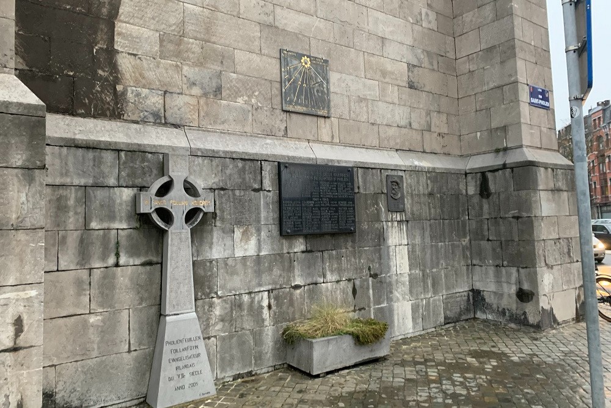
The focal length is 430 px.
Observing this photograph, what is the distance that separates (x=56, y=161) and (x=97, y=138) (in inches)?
19.1

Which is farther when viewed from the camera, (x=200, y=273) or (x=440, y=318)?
(x=440, y=318)

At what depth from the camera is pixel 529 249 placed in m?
7.68

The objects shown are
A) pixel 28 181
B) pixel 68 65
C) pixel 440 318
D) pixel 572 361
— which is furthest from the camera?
pixel 440 318

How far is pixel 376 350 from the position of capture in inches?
233

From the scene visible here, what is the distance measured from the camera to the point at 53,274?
4.37 meters

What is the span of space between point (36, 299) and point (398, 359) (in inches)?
180

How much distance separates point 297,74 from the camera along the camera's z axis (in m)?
6.64

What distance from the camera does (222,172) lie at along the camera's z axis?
5.57 metres

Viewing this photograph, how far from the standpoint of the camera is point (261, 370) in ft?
18.6

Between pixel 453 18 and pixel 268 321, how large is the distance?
7405mm

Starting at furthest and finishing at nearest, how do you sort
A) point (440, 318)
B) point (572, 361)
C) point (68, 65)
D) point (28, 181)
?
point (440, 318), point (572, 361), point (68, 65), point (28, 181)

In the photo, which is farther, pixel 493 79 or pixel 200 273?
pixel 493 79

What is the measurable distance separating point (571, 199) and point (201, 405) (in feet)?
25.7

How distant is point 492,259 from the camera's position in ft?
26.9

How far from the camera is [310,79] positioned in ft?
22.2

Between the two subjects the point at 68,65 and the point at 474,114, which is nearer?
the point at 68,65

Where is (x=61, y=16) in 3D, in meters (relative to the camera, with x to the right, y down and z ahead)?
(-2.75, -2.11, 4.82)

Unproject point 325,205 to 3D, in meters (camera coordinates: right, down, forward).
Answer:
(0.30, 0.03, 6.42)

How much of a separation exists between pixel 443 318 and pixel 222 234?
463cm

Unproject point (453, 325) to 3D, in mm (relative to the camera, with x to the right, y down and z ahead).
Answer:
(2751, 2246, 7941)

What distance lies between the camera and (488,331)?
7520 millimetres

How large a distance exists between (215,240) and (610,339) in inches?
253
